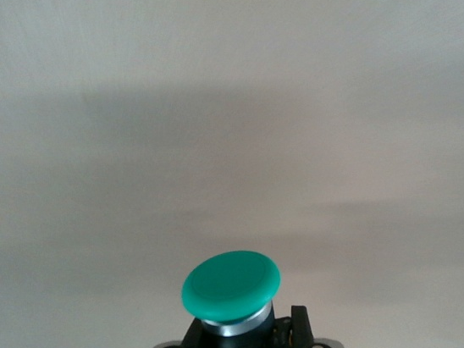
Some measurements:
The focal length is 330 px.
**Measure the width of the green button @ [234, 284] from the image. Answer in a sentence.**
A grasp on the green button @ [234, 284] requires a jaw opening of about 3.7 cm.

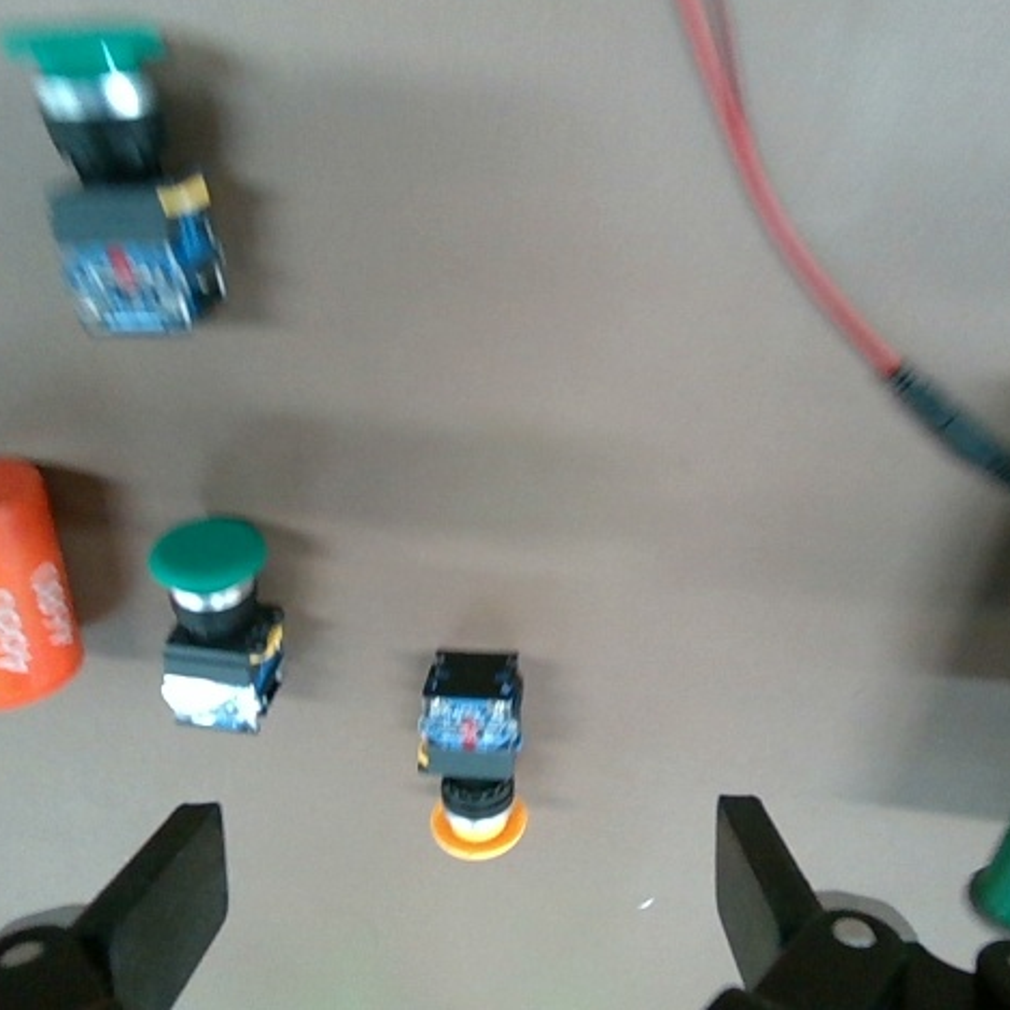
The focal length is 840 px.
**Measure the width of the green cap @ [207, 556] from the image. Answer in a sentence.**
A grasp on the green cap @ [207, 556] requires a jaw opening of about 3.8 cm.

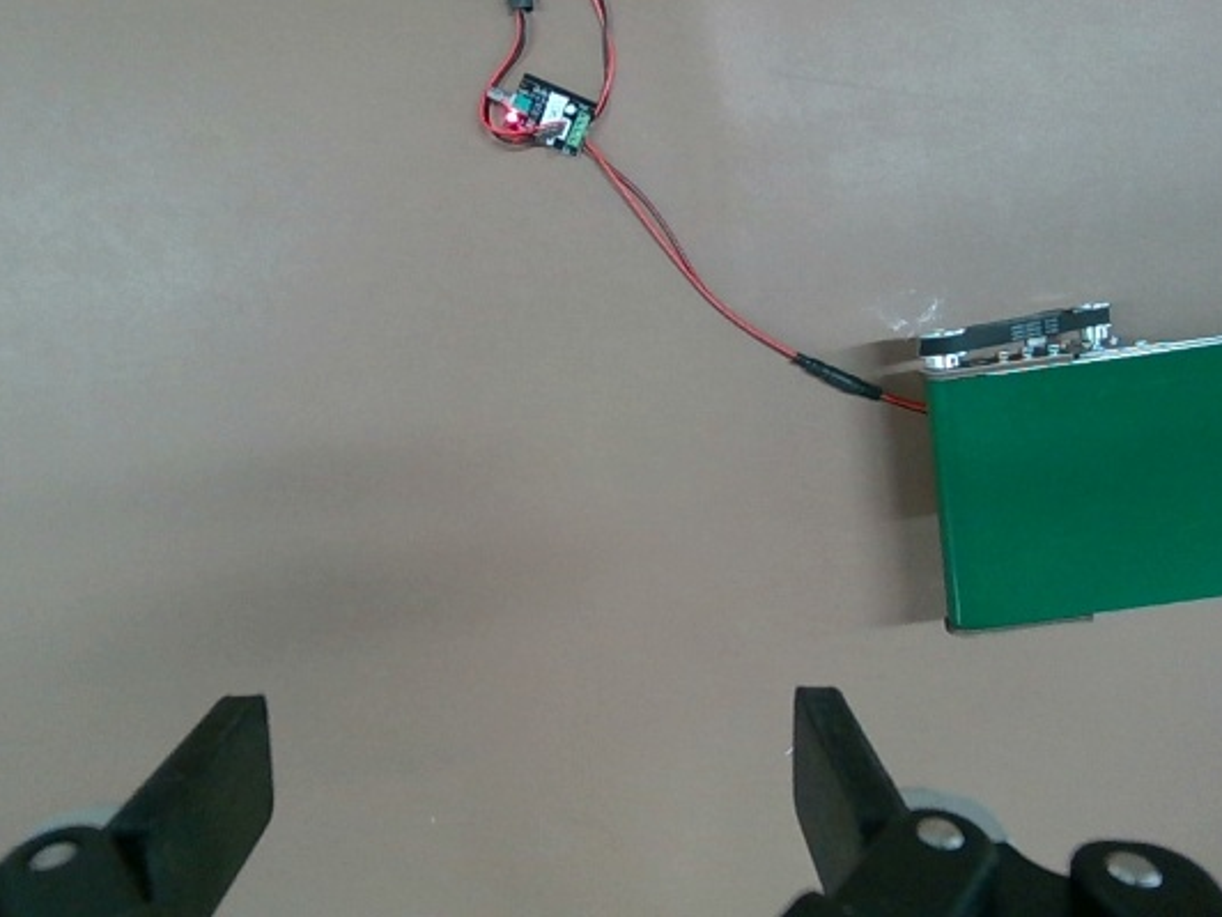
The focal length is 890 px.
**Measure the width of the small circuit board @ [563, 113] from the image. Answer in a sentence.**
A grasp on the small circuit board @ [563, 113] requires a jaw opening of about 3.4 cm.

